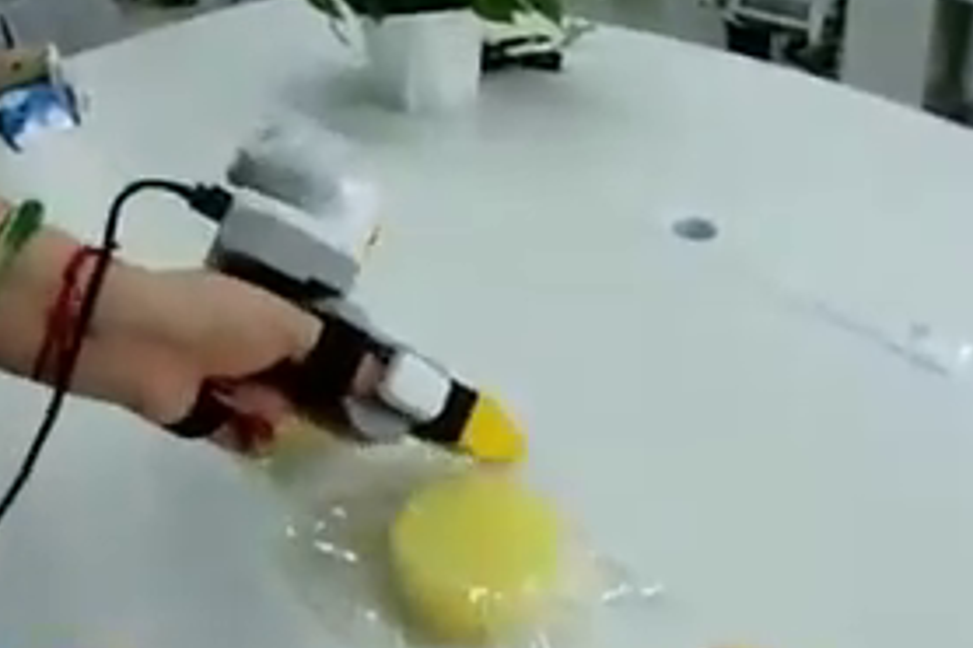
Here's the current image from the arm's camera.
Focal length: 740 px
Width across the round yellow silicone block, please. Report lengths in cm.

About 7.5 cm

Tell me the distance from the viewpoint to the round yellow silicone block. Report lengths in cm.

About 31.4 cm

